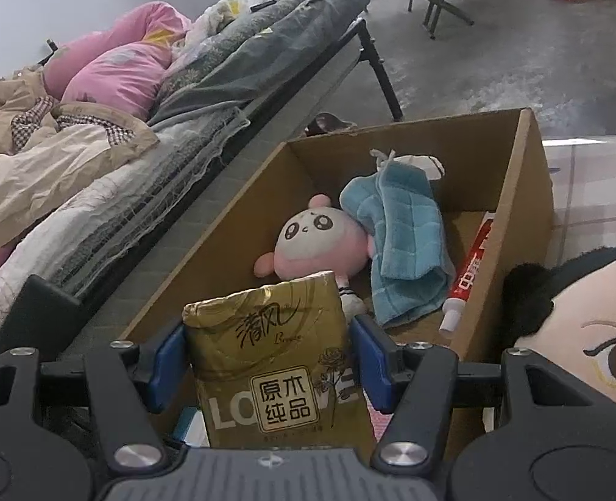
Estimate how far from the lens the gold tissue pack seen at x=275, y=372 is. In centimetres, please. I'd say 12.0 cm.
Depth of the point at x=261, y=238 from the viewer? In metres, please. The depth is 0.478 m.
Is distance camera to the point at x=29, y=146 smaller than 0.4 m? nope
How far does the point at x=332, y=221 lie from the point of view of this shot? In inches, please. Depth: 17.3 in.
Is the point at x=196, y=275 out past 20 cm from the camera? yep
